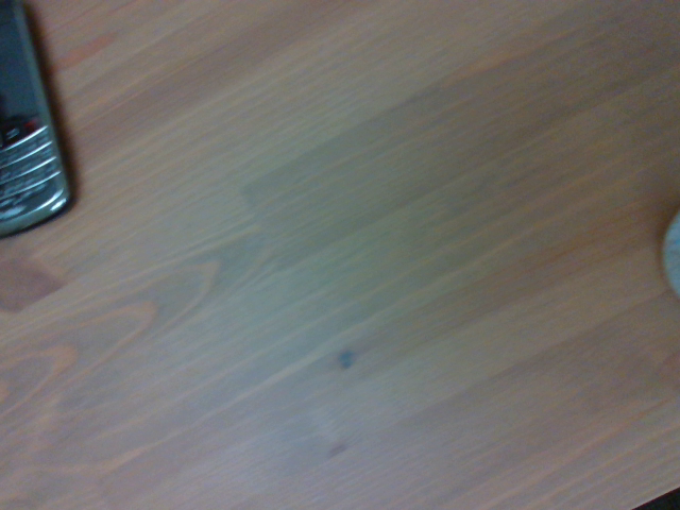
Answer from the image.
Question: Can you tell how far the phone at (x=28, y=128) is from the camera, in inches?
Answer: about 12.3 inches

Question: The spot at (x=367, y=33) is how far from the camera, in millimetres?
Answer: about 298 millimetres

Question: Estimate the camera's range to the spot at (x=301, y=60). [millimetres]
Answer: about 302 millimetres

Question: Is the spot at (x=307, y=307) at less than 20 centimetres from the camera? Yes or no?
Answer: no

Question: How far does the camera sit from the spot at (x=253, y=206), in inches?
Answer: about 12.1 inches

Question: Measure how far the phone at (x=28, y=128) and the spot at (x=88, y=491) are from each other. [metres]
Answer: about 0.181 metres

